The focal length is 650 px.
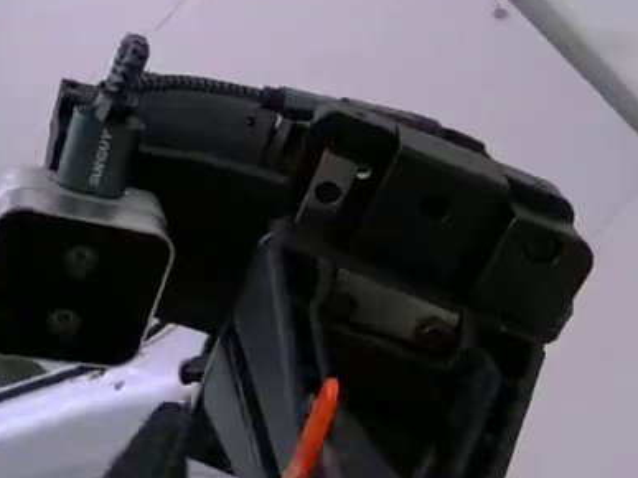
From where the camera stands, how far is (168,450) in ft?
0.265

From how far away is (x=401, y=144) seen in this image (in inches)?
5.71

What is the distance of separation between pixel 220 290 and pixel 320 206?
0.130ft

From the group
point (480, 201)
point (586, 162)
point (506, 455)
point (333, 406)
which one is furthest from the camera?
point (586, 162)

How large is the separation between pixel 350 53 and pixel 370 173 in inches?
27.68

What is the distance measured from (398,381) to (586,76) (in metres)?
0.836

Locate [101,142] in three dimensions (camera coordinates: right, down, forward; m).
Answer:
(-0.049, -0.022, 0.140)

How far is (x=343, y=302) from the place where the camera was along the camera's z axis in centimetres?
14.0

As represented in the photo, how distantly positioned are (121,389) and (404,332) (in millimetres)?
183

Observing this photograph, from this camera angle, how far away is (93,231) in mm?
140

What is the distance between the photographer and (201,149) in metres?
0.173

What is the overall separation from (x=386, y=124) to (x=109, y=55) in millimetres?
717

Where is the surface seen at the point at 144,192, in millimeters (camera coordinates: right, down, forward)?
(-43, -11, 155)

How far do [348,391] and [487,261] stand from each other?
0.137 ft

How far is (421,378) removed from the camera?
141mm

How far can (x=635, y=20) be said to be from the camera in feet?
2.387

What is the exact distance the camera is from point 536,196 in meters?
0.151

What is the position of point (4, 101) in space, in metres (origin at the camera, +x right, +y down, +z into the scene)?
(-0.400, -0.174, 0.775)

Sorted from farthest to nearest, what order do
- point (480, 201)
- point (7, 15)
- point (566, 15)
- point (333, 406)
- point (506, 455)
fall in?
point (566, 15)
point (7, 15)
point (480, 201)
point (506, 455)
point (333, 406)

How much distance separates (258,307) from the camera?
0.456 feet

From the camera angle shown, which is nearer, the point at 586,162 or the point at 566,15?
the point at 566,15

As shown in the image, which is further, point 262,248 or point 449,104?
point 449,104

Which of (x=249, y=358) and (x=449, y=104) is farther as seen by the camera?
(x=449, y=104)
